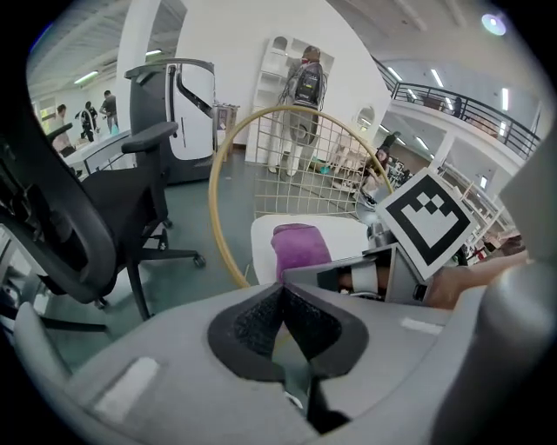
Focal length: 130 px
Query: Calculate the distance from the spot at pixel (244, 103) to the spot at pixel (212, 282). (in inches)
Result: about 84.2 inches
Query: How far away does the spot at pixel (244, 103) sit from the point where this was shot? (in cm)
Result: about 144.7 centimetres
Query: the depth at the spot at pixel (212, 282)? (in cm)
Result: about 55.0 centimetres
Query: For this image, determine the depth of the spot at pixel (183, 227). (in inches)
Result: about 28.2 inches
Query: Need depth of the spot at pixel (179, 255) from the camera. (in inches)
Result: about 19.7 inches
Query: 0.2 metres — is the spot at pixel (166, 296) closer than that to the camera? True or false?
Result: false
